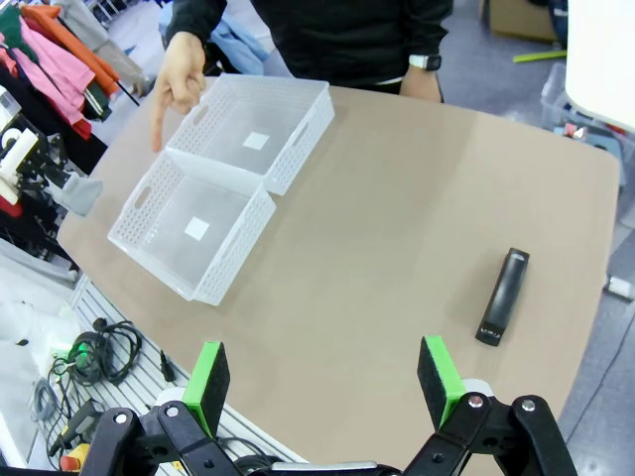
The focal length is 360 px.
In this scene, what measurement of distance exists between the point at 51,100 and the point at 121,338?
1385 millimetres

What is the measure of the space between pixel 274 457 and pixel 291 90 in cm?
67.3

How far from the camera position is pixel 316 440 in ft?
1.396

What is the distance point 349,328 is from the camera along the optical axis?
0.475 metres

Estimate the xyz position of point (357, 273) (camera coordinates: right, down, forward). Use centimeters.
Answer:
(5.6, 3.8, 50.5)

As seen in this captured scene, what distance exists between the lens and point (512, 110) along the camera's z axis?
1566mm

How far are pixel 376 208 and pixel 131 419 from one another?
1.576ft

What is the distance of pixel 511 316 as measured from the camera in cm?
40.5

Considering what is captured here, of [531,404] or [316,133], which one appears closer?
[531,404]

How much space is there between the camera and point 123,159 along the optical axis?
866 millimetres

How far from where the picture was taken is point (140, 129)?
35.44 inches

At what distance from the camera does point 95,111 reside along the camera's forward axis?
1576 millimetres

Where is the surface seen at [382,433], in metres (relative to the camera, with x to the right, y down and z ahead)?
(0.080, 0.234, 0.403)

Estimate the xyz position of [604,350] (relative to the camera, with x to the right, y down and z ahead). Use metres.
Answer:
(1.110, 0.405, 1.035)

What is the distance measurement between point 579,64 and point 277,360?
30.73 inches

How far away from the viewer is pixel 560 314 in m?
0.381

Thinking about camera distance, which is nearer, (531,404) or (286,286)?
(531,404)

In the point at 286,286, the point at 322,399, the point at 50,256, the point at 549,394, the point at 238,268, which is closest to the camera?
the point at 549,394

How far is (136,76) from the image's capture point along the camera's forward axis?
2591 millimetres

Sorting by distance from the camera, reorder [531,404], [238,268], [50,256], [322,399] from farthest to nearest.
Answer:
1. [50,256]
2. [238,268]
3. [322,399]
4. [531,404]

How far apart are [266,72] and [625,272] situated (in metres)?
2.417

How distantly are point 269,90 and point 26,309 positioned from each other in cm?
81.2

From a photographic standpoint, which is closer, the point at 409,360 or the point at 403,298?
the point at 409,360
